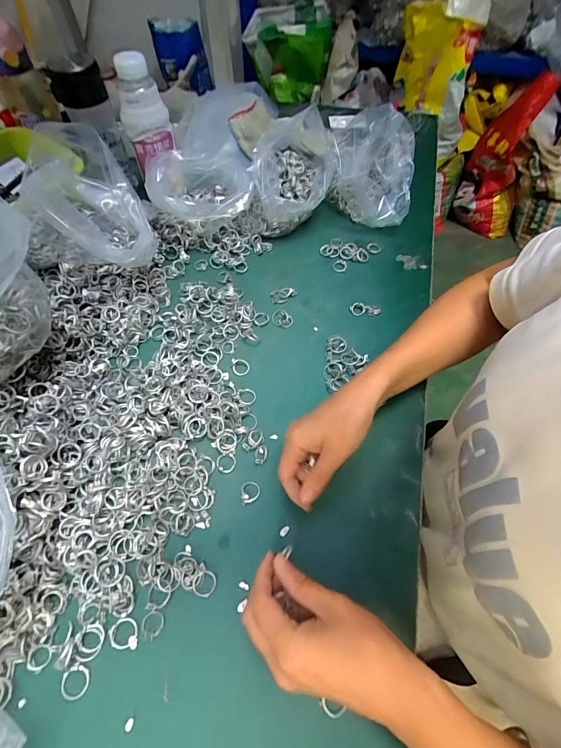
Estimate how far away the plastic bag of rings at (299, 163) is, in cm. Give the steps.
Edge pixels: (290, 117), (294, 229)
Physical span ≈ 17.6 cm
Span in the image = sqrt((294 - 290)^2 + (229 - 117)^2) = 112 px
Focal length ≈ 360 px
Distance = focal length * physical span / span in the image = 360 * 17.6 / 112 = 56.6 cm
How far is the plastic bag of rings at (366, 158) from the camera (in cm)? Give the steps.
Edge pixels: (373, 106), (373, 228)
Physical span ≈ 18.9 cm
Span in the image = 228 - 106 = 122 px
Distance = focal length * physical span / span in the image = 360 * 18.9 / 122 = 55.8 cm
